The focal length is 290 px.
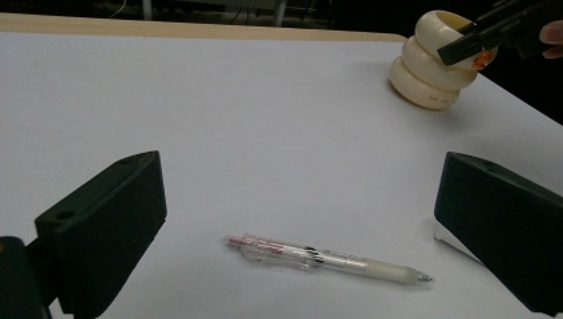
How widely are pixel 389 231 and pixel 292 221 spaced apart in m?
0.082

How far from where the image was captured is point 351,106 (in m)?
0.362

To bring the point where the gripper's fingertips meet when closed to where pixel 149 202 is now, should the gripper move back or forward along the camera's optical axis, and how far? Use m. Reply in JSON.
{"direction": "back", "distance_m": 0.033}

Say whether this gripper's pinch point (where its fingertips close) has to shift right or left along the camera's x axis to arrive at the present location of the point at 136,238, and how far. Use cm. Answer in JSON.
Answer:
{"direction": "left", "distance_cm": 4.7}

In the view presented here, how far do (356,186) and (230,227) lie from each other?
4.84 inches

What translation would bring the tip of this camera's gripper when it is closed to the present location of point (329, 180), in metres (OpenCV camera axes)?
(0.034, 0.016, 0.150)

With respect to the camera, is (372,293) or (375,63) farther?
(375,63)

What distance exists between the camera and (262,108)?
0.315 meters

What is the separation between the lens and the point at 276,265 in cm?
19.1

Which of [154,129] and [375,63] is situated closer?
[154,129]

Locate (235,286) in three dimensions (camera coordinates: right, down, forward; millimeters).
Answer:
(-28, 77, 176)

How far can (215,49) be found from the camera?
1.267 ft

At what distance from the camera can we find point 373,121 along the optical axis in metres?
0.350

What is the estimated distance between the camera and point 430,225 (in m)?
0.251

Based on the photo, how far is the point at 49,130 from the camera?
226mm

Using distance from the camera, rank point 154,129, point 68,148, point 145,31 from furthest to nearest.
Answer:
point 145,31 > point 154,129 > point 68,148

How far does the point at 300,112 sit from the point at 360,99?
104mm

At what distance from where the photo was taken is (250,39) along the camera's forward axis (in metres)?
0.474

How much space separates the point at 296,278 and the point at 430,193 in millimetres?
171

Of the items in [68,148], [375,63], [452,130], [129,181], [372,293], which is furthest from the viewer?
[375,63]

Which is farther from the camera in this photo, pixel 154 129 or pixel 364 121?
pixel 364 121

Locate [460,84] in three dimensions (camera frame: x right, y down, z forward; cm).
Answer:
(22.9, -9.7, 36.7)

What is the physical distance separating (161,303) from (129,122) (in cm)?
16.1

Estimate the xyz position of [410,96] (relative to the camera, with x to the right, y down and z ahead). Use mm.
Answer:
(178, -87, 395)

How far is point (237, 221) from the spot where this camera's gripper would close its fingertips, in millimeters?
114

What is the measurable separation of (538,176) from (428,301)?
10.76 inches

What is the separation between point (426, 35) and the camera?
1.157 feet
